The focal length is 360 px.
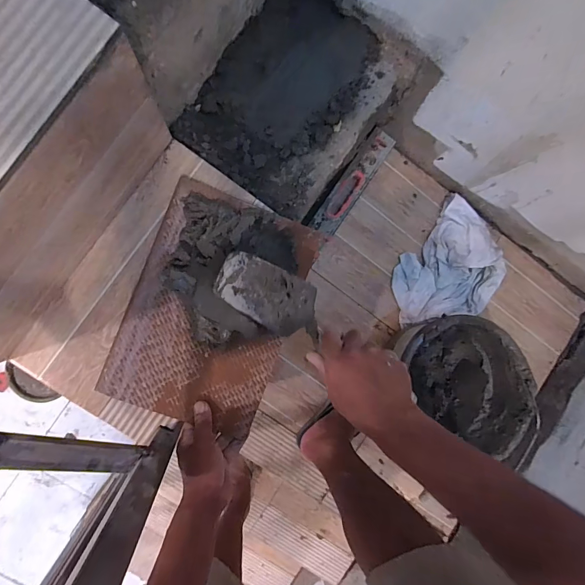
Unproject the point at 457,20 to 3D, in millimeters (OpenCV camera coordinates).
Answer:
(227, -376, 491)

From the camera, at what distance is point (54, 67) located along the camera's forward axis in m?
0.288

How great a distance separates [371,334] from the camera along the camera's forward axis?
0.845 metres

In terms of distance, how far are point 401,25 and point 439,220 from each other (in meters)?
0.422

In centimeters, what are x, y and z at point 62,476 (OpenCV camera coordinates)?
(-116.1, 93.0, 181.3)

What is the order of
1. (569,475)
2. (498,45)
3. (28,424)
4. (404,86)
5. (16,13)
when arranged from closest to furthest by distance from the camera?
(16,13), (498,45), (404,86), (569,475), (28,424)

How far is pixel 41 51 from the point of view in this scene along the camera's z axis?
0.286 m

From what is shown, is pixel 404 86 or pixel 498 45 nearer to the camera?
pixel 498 45

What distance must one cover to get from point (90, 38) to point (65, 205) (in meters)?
0.169

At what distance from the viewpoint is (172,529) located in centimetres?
41.8

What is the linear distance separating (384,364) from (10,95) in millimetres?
425

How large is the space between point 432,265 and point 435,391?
0.293 m

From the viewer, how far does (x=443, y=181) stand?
83.4 centimetres

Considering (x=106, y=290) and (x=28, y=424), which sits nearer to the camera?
(x=106, y=290)

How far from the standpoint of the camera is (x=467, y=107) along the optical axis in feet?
1.981

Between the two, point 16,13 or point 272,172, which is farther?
point 272,172

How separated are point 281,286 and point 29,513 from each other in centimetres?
212.9

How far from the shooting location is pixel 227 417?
0.537 meters

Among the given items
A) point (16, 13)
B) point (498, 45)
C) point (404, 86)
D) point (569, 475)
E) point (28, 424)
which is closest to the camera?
point (16, 13)

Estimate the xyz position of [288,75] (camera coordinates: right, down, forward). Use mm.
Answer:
(-6, -355, 581)

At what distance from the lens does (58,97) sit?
290 millimetres

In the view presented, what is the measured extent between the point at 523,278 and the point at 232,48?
842mm

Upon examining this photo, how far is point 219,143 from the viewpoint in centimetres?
56.4
